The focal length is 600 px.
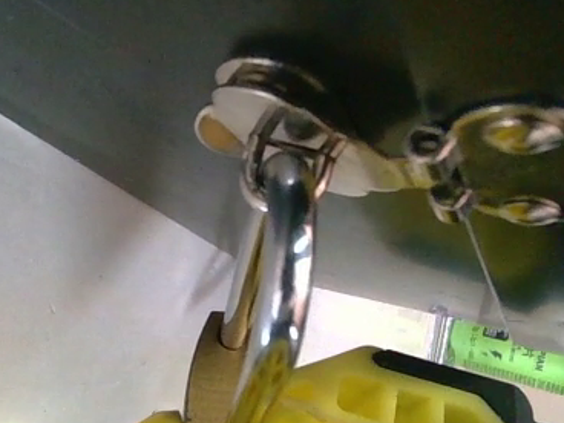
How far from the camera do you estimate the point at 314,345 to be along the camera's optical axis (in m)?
0.23

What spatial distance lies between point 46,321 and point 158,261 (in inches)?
1.31

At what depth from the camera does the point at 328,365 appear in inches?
5.58

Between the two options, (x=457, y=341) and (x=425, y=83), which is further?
(x=457, y=341)

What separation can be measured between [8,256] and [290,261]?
2.33 inches

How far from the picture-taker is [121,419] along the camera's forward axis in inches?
5.23

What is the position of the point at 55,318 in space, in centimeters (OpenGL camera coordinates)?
(-4.3, -2.0, -11.0)

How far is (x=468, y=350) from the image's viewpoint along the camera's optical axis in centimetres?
46.5

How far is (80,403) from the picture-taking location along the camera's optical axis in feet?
0.39

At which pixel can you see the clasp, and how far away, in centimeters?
[279,135], 6.4 centimeters

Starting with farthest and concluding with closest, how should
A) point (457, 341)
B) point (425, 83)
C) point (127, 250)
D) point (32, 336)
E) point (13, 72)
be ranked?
point (457, 341)
point (127, 250)
point (32, 336)
point (13, 72)
point (425, 83)

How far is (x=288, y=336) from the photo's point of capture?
0.06 m

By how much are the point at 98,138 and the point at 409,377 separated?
0.09 m

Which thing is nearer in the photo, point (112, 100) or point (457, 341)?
point (112, 100)

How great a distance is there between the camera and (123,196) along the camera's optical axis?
0.12 m

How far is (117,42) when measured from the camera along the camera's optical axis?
6.0cm

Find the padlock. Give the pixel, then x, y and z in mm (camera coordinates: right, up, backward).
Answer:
(212, 390), at (-10, -26, -87)

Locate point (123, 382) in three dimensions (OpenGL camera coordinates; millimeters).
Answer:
(-36, -38, -132)
